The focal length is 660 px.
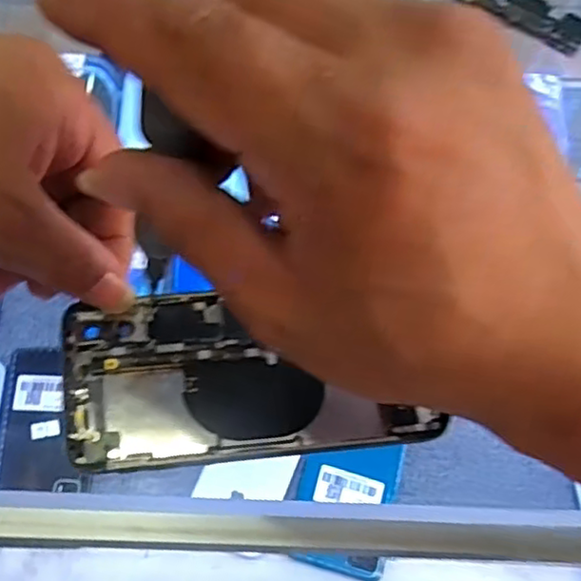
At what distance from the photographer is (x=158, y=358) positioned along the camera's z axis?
24.5cm

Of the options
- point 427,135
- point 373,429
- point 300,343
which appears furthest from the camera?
point 373,429

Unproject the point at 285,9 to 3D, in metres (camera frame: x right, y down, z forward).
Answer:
(-0.002, -0.057, 0.150)

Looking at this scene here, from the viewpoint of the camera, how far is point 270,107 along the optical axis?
0.14 metres

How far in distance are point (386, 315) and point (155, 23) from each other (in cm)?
7.9

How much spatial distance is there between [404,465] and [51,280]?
0.38 metres

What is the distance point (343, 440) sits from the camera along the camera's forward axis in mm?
243

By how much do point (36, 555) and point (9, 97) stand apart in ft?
1.22

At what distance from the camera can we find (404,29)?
144mm

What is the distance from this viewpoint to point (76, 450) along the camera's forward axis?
0.735 ft

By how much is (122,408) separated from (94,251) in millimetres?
58

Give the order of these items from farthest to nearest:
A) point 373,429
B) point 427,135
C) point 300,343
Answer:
point 373,429 → point 300,343 → point 427,135

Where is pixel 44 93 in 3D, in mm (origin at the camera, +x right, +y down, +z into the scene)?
(-77, -60, 207)

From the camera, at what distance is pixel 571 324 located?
0.537 feet

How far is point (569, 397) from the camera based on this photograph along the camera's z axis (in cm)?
16.6

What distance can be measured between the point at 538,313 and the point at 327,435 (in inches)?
4.13

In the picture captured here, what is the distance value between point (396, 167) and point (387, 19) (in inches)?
1.28

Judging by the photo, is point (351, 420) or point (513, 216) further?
point (351, 420)

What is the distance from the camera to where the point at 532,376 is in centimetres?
16.4

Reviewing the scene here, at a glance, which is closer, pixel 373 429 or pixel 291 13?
pixel 291 13

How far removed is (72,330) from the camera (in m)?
0.25

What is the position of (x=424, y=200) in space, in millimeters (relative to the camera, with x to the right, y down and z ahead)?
(25, -17, 137)
